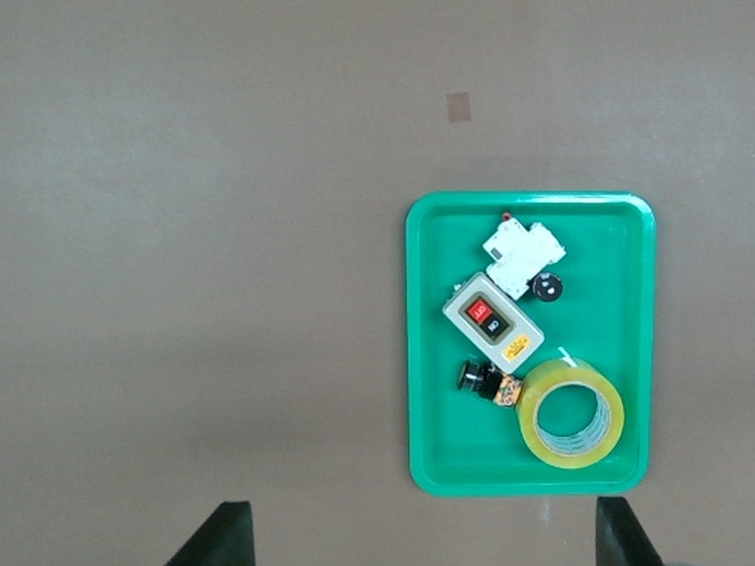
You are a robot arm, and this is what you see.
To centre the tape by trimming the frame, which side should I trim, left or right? left
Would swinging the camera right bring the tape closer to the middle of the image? yes
